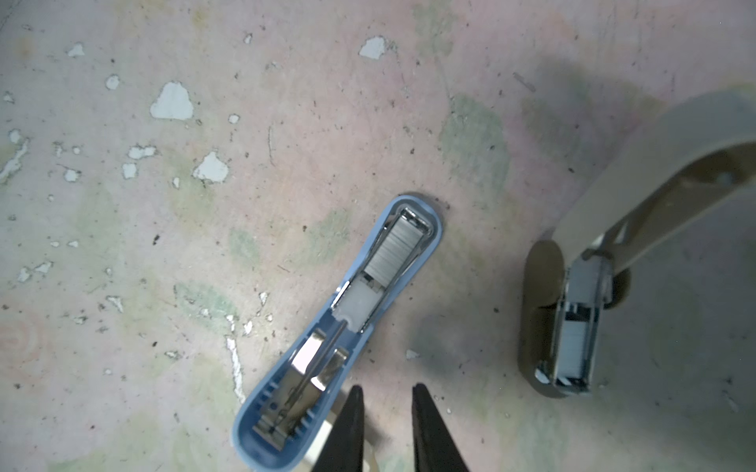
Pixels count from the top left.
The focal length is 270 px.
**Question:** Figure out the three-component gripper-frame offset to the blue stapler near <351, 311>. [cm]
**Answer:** left: 1.4; up: 0.6; forward: 3.7

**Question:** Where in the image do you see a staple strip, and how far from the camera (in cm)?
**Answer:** <395, 249>, 12.7 cm

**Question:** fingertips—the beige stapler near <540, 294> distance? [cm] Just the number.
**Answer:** 7.6

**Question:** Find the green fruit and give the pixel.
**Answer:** No green fruit in view.

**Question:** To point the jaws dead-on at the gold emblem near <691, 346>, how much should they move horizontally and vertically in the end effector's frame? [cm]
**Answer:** Not visible.

